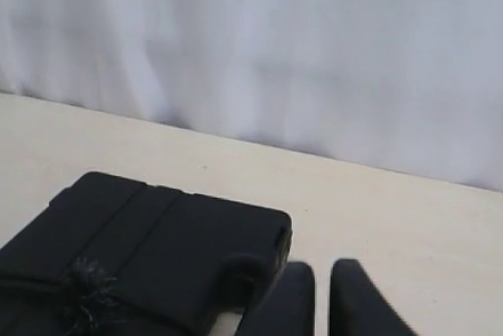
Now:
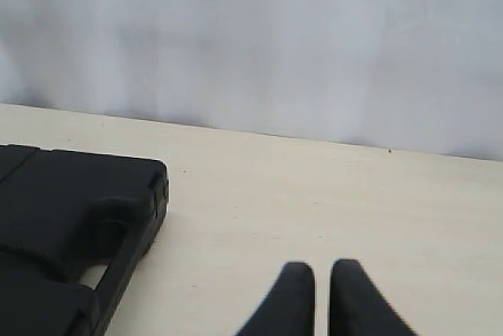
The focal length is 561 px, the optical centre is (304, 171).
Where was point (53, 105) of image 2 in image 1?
[191, 126]
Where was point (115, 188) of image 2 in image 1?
[246, 243]
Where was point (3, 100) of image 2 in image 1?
[149, 117]
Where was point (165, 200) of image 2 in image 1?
[288, 251]
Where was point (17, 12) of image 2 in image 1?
[167, 41]
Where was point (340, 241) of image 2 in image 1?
[453, 307]
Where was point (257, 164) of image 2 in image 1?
[374, 204]
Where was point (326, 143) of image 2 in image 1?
[446, 183]
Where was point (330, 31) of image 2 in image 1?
[462, 75]
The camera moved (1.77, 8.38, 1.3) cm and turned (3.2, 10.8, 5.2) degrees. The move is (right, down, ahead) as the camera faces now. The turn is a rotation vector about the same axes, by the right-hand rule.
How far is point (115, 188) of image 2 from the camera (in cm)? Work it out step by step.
Same point in image 1: (246, 243)
Lens distortion: small
Corrected for the turn = (246, 243) rotated by (-3.2, -10.8, -5.2) degrees = (143, 289)
Disparity in y = 289 - 188 = 101 px
Pixels from centre = 289 - 171 = 118 px
Depth = (focal length * move down - pixels from centre * move ahead) / disparity = (561 * 8.38 - 118 * 1.3) / 101 = (4701.18 - 153.4) / 101 = 4547.78 / 101 = 45.0 cm
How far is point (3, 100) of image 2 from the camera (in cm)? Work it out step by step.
Same point in image 1: (149, 117)
Lens distortion: small
Corrected for the turn = (149, 117) rotated by (-3.2, -10.8, -5.2) degrees = (25, 166)
Disparity in y = 166 - 100 = 66 px
Pixels from centre = 166 - 171 = -5 px
Depth = (focal length * move down - pixels from centre * move ahead) / disparity = (561 * 8.38 - (-5) * 1.3) / 66 = (4701.18 - (-6.5)) / 66 = 4707.68 / 66 = 71.3 cm
